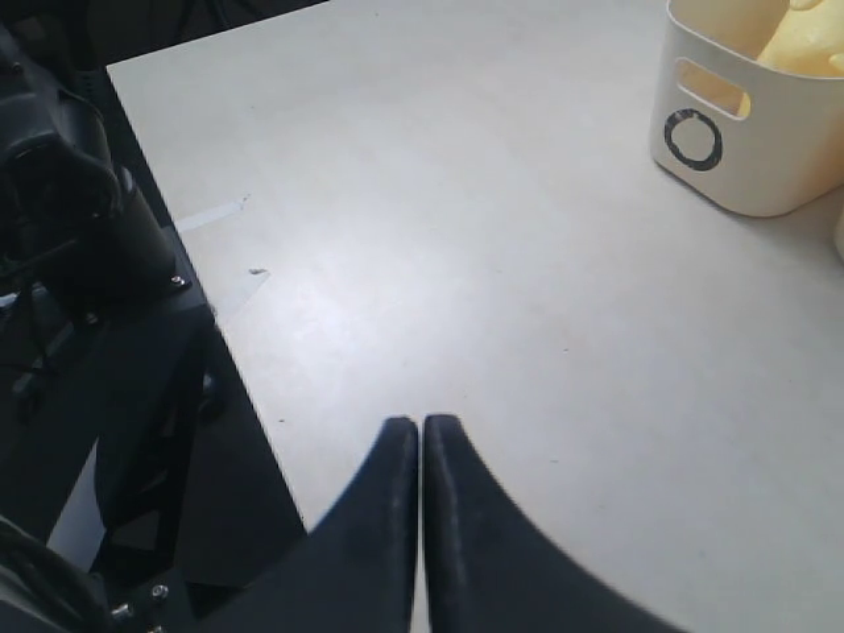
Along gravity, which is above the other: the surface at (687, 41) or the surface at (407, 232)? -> The surface at (687, 41)
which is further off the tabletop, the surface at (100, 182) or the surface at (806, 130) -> The surface at (100, 182)
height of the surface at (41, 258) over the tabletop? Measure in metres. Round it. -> 0.11 meters
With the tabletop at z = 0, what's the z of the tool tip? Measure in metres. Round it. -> 0.29 meters
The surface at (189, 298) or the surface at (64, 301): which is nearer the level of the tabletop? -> The surface at (189, 298)
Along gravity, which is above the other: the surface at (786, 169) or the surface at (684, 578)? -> The surface at (786, 169)
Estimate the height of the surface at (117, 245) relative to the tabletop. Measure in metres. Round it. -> 0.09 meters
